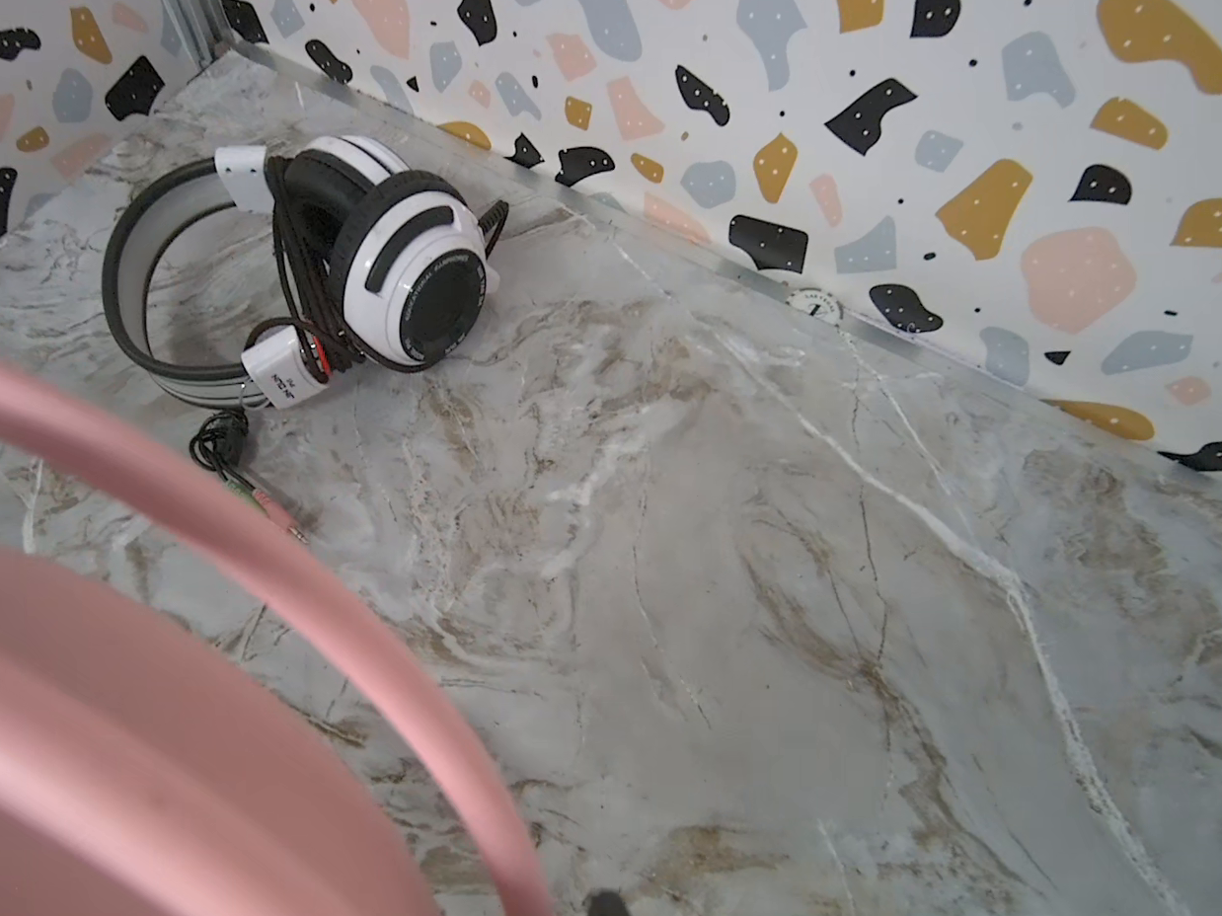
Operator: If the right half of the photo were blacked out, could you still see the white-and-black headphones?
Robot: Yes.
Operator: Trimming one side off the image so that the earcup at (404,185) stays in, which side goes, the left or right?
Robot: Right.
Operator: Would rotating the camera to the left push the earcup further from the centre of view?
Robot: No.
